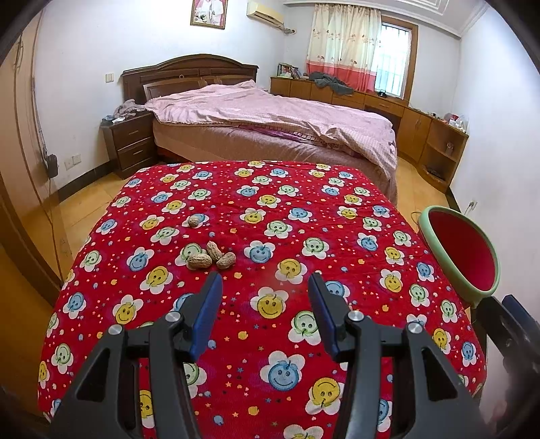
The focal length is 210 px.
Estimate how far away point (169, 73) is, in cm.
162.6
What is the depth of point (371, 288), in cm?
22.1
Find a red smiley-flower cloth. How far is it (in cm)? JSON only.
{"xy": [265, 377], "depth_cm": 14.4}
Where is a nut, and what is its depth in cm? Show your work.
Position in the image: (227, 259)
Opposite edges: (217, 267), (235, 255)
Apparent span = √((235 − 217)² + (267 − 255)²) = 22 px
True span ≈ 2.6 cm
Distance = focal length × true span / apparent span = 210 × 2.6 / 22 = 24.8 cm
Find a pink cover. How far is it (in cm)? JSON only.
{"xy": [362, 131], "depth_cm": 86.1}
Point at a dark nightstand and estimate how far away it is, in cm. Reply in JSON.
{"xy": [130, 144], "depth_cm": 137.5}
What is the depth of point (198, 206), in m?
0.329
